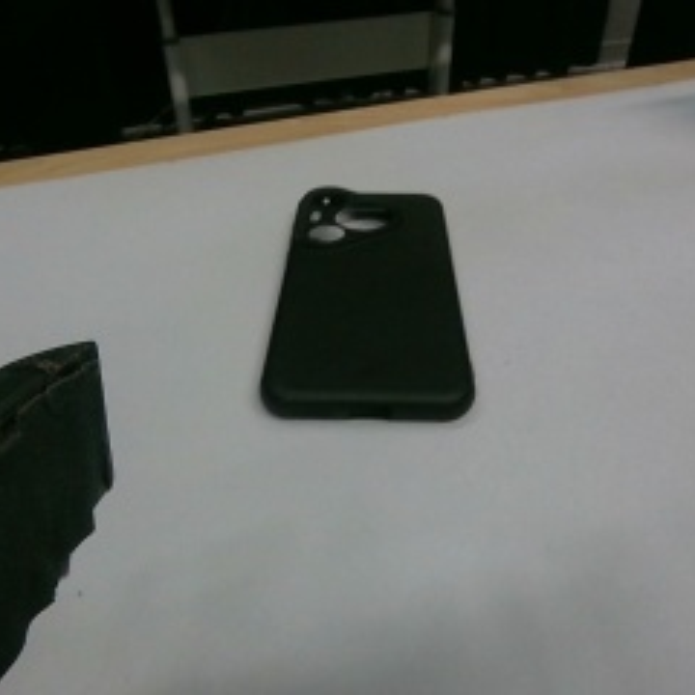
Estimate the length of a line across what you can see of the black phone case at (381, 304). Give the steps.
True size ≈ 7.6 cm
Edge pixels: (276, 304), (458, 304)
Apparent size = 458 − 276 = 182 px
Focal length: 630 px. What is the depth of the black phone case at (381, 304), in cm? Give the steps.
Distance = focal length × true size / apparent size = 630 × 7.6 / 182 = 26.3 cm
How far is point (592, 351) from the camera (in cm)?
25.4
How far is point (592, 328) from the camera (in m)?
0.27
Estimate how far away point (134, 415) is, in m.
0.23
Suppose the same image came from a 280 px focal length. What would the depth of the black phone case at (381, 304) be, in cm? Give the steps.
Distance = focal length × true size / apparent size = 280 × 7.6 / 182 = 11.7 cm
